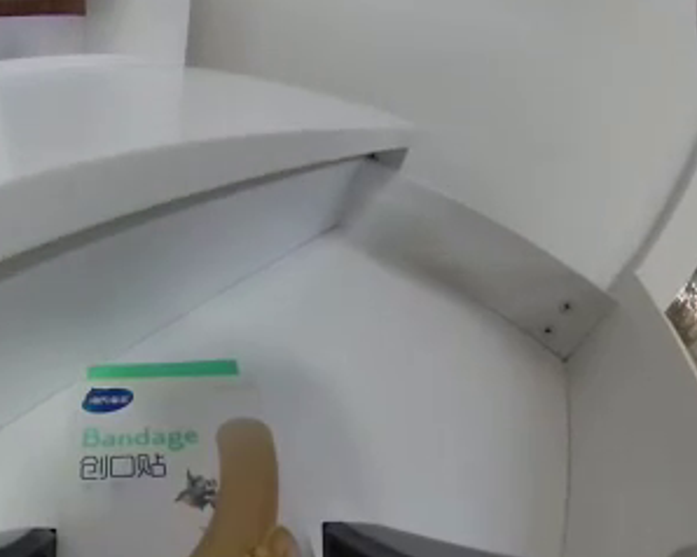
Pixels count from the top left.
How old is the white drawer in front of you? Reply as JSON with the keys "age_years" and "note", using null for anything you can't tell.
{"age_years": null, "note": "I can't tell the drawer's age from the photo."}
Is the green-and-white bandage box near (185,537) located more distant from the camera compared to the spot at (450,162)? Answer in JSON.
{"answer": false}
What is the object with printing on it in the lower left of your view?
A pack of bandages
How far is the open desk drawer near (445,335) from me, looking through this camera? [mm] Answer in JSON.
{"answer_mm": 298}
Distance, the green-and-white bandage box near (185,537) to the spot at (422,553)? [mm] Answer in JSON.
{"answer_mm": 62}
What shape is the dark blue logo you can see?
Oval
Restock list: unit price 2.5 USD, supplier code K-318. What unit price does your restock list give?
The unit price is 2.5 USD.
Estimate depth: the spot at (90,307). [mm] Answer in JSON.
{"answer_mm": 118}
